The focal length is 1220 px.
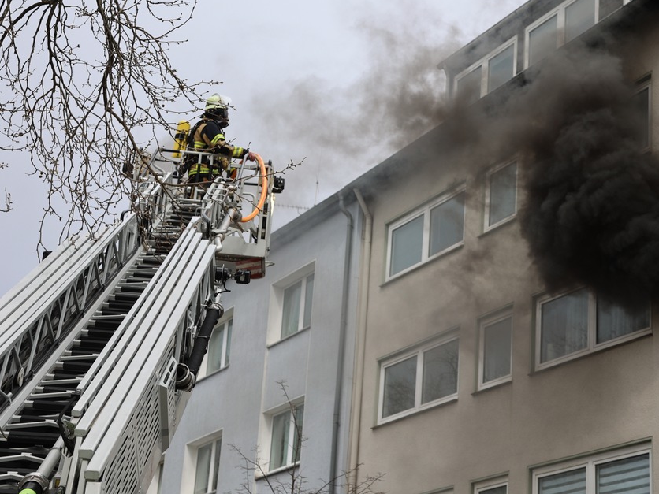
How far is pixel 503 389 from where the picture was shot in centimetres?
1535

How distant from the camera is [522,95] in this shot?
16095mm

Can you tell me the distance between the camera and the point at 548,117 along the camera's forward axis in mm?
15379

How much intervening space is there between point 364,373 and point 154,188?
6386 millimetres

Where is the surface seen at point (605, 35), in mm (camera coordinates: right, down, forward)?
(3478, -2671, 15255)

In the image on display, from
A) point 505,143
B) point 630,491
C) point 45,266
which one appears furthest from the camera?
point 505,143

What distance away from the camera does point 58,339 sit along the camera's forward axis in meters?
9.82

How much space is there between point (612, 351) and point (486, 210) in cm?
392

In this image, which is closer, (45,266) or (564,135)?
(45,266)

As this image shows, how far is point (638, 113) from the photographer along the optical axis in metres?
14.6

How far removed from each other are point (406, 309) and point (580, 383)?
4531mm

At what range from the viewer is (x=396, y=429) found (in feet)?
56.8

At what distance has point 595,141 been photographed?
46.2 ft

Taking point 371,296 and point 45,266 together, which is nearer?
point 45,266

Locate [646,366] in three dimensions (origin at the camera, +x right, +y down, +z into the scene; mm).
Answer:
(3415, 1291, 13068)

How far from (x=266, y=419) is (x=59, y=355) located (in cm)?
1137

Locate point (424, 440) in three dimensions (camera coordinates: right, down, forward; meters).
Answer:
(1.29, 2.62, 16.62)

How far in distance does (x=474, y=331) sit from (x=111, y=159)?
947 cm

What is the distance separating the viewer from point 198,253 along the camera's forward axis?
37.5 feet

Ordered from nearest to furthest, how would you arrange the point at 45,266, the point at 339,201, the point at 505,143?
the point at 45,266, the point at 505,143, the point at 339,201

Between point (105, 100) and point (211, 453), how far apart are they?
1523cm

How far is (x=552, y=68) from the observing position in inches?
610

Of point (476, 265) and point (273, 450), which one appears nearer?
point (476, 265)
